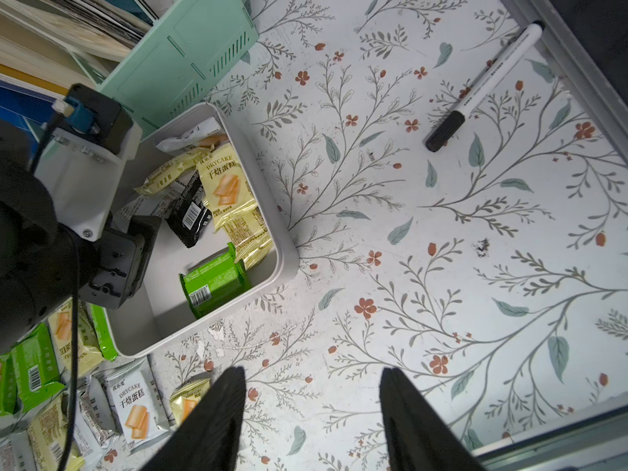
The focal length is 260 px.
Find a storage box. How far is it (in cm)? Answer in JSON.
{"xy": [155, 319], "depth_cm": 30.7}
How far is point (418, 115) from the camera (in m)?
0.27
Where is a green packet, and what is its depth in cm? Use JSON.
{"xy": [215, 282], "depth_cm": 28.1}
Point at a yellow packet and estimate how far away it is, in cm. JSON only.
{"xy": [228, 200], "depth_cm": 25.6}
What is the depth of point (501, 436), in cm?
22.3
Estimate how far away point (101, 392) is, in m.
0.31
